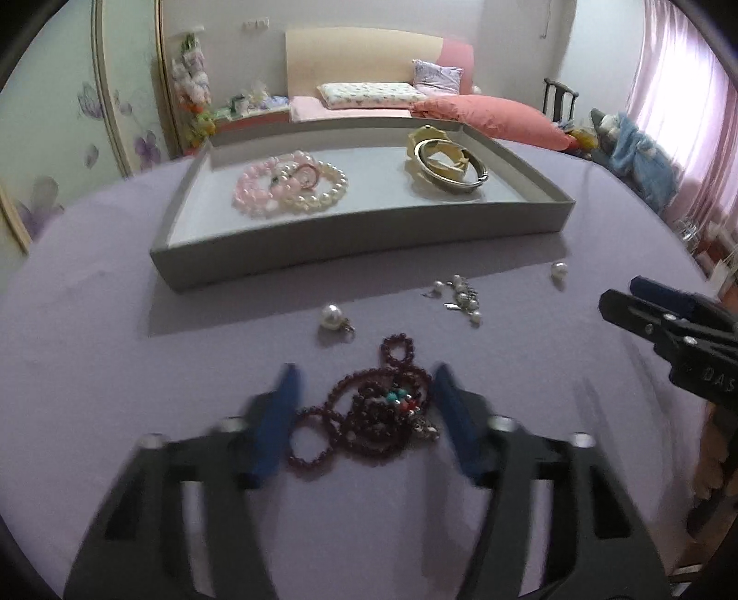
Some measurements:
Prompt: quick q: the spot at (170, 166) under 18 cm from the cam?
Response: No

Prompt: Camera-to-spot at (411, 311) range?
Response: Around 15.1 cm

Prompt: What distance separates the spot at (170, 166) from the spot at (411, 311)?
Response: Around 36.5 cm

Prompt: Can you see whether the spot at (254, 389) or the spot at (450, 155) is farther from the camera?
Response: The spot at (450, 155)

Prompt: How far back from the lens is the spot at (227, 408)?
Response: Around 11.0 cm

Prompt: What is the direct line distance between the spot at (227, 408) and the spot at (254, 389)?
Response: Around 1.6 cm

